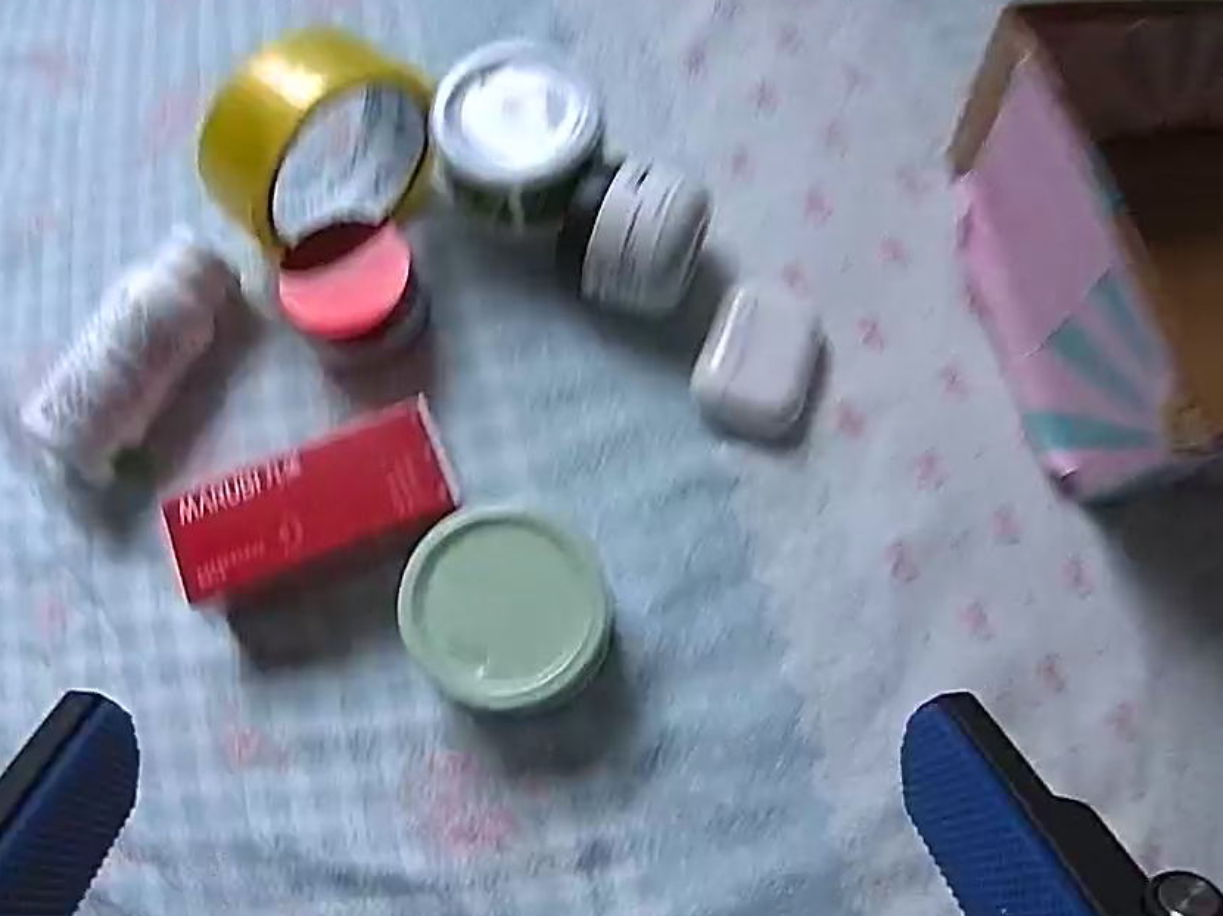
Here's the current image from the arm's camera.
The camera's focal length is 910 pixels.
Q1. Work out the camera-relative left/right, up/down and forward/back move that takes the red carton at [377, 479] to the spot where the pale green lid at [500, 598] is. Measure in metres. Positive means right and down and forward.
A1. [0.043, 0.040, -0.013]

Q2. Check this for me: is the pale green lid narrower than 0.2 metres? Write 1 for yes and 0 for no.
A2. 1

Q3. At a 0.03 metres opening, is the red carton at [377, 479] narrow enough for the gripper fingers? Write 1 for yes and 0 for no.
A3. 0

